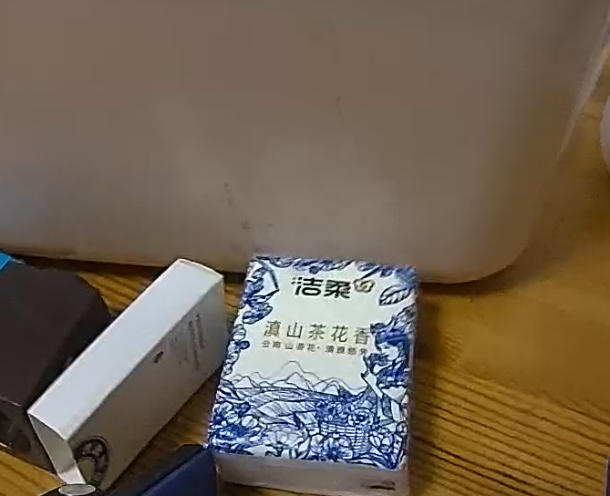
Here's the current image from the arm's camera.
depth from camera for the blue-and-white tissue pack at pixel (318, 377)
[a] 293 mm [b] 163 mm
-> b
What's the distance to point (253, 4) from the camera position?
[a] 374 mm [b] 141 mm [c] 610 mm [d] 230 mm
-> b
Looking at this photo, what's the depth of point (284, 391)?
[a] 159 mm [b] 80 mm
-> a
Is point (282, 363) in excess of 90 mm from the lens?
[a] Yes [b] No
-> a
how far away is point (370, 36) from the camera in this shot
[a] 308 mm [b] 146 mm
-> b
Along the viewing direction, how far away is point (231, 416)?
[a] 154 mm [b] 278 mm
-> a
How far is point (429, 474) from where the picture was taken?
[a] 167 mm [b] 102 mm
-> a
